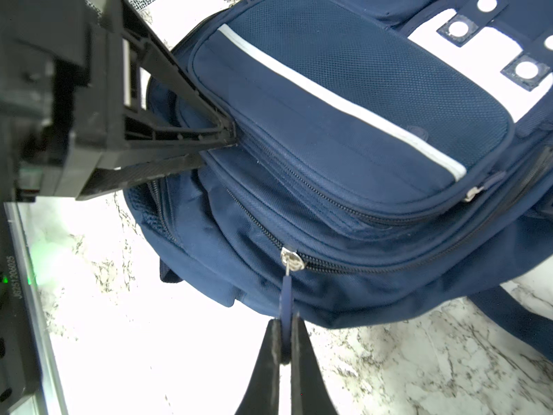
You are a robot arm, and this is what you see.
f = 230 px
the spot at [66, 367] vs the silver zipper slider at pixel [292, 259] farther: spot at [66, 367]
the spot at [220, 283] depth (cm): 17.1
the spot at [291, 290] distance to camera (cm): 9.7
lens-to-spot at [446, 400] distance (cm): 14.8
the spot at [446, 400] to the silver zipper slider at pixel [292, 259] straight line (cm): 13.8
the spot at [543, 38] depth (cm): 15.5
lens-to-spot at [206, 190] distance (cm): 16.2
